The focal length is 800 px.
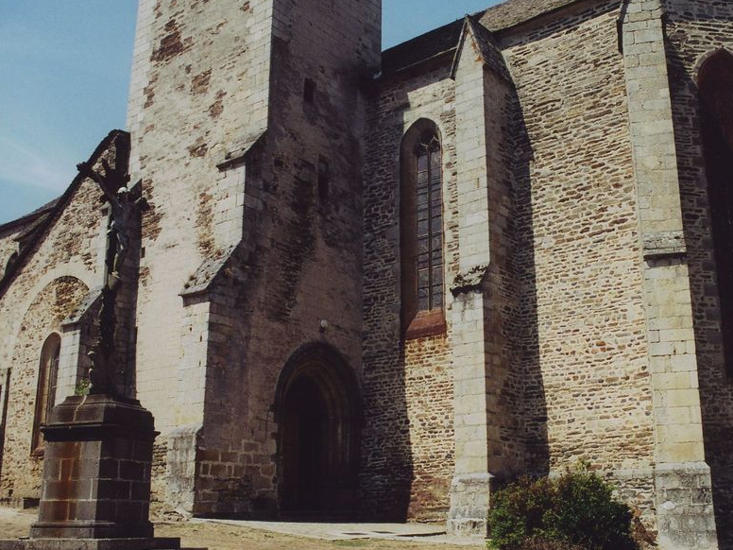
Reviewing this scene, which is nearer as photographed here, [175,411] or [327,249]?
[175,411]

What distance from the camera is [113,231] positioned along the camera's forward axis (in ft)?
37.7

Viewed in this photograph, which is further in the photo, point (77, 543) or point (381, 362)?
point (381, 362)

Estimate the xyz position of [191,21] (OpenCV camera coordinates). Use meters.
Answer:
(-4.56, -6.62, 21.23)

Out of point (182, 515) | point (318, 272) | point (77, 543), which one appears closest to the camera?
point (77, 543)

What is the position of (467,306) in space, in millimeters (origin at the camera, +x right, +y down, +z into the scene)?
(2007, 632, 15762)

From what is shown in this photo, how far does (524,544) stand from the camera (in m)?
7.27

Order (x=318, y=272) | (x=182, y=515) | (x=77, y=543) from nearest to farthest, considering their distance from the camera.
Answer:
1. (x=77, y=543)
2. (x=182, y=515)
3. (x=318, y=272)

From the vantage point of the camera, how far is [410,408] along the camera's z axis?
702 inches

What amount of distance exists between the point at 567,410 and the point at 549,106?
671 centimetres

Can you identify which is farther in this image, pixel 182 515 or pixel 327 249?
pixel 327 249

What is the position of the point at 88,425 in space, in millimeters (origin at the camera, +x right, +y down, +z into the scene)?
(-3369, 1832, 9821)

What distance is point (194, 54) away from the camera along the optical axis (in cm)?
2076

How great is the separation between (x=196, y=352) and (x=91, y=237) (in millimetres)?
7009

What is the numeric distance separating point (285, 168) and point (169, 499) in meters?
7.66

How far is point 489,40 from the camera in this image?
1851 cm

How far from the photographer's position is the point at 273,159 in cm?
1814

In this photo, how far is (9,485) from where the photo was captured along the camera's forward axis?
20.8 meters

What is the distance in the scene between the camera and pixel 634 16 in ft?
52.2

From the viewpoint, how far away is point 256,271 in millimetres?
17051

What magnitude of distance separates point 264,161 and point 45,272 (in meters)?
8.21

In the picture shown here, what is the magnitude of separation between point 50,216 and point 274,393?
982cm

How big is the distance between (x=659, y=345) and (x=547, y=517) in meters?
7.43
